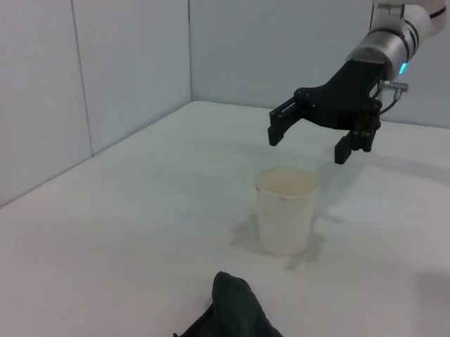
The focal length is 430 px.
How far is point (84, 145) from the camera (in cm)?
67.9
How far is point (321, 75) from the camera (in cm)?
89.4
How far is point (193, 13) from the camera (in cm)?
92.8
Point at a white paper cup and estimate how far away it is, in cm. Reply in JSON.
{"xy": [286, 189], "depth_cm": 47.6}
